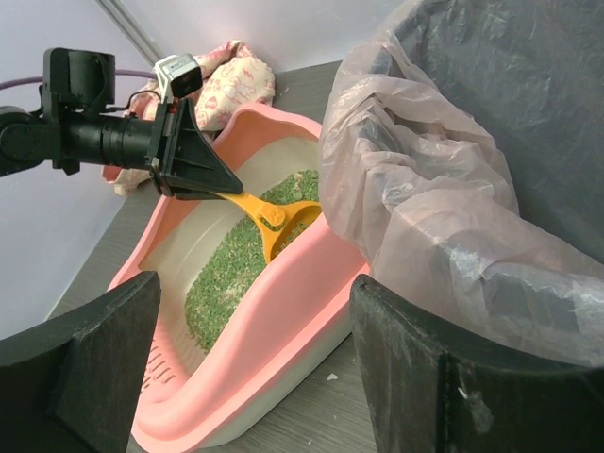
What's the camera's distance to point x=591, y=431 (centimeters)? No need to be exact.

Approximately 5 cm.

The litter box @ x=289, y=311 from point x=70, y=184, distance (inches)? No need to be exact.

Approximately 27 in.

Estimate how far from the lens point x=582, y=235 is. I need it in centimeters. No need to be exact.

Approximately 26 cm.

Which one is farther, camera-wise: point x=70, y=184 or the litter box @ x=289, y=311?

Point x=70, y=184.

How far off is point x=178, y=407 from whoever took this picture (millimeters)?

Approximately 340 mm.

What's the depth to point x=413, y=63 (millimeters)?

Approximately 214 mm.

